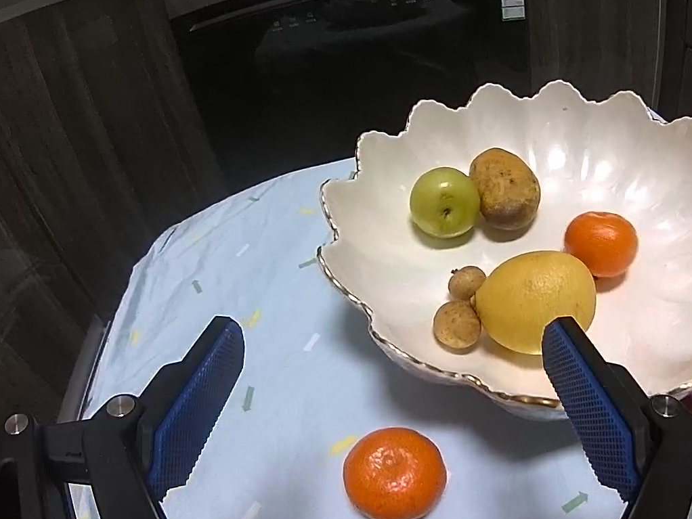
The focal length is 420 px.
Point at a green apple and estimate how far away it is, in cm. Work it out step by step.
Location: (443, 200)
Edges: (444, 167), (444, 239)
Size in pixels = 239 − 167 = 72 px
Real size ≈ 4.8 cm
Depth = focal length × real size ÷ size in pixels = 420 × 4.8 ÷ 72 = 28.0 cm
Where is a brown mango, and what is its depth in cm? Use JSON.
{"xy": [504, 189], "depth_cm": 27.7}
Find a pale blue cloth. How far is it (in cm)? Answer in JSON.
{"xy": [275, 290], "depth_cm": 28.4}
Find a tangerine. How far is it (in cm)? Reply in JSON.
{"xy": [600, 244], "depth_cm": 21.9}
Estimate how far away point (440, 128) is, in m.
0.333
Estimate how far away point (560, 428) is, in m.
0.176
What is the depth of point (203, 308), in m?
0.273
